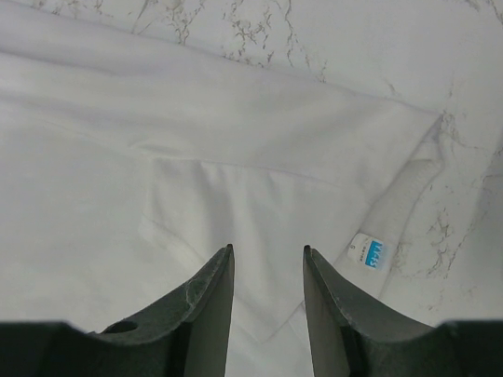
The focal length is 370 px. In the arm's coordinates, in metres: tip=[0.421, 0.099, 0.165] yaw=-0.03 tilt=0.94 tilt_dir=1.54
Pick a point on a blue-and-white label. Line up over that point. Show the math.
Blue-and-white label: pixel (372, 252)
Where the gripper would land: (269, 245)
Gap right in the picture ≈ 0.083 m
Gap up in the picture ≈ -0.008 m
Picture right, in the arm's axes = (cos(yaw), sin(yaw)) = (cos(-0.03), sin(-0.03)) = (1.000, -0.030)
Picture up, in the arm's axes = (-sin(yaw), cos(yaw)) = (0.030, 1.000)
Move = gap right × picture right + gap up × picture up = 0.083 × (1.000, -0.030) + (-0.008) × (0.030, 1.000) = (0.083, -0.010) m
New position = tip + move = (0.421, 0.099) + (0.083, -0.010) = (0.504, 0.089) m
Distance to move = √(0.083² + (-0.010)²) = 0.084 m
Lined up before moving (within 0.02 m)? 0.084 ≥ 0.02, so no
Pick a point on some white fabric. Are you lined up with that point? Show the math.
White fabric: pixel (163, 150)
Where the gripper would land: (269, 245)
Gap right in the picture ≈ -0.088 m
Gap up in the picture ≈ 0.078 m
Picture right, in the arm's axes = (cos(yaw), sin(yaw)) = (cos(-0.03), sin(-0.03)) = (1.000, -0.030)
Picture up, in the arm's axes = (-sin(yaw), cos(yaw)) = (0.030, 1.000)
Move = gap right × picture right + gap up × picture up = -0.088 × (1.000, -0.030) + 0.078 × (0.030, 1.000) = (-0.086, 0.081) m
New position = tip + move = (0.421, 0.099) + (-0.086, 0.081) = (0.335, 0.180) m
Distance to move = √((-0.086)² + 0.081²) = 0.118 m
Lined up (within 0.02 m)? 0.118 ≥ 0.02, so no
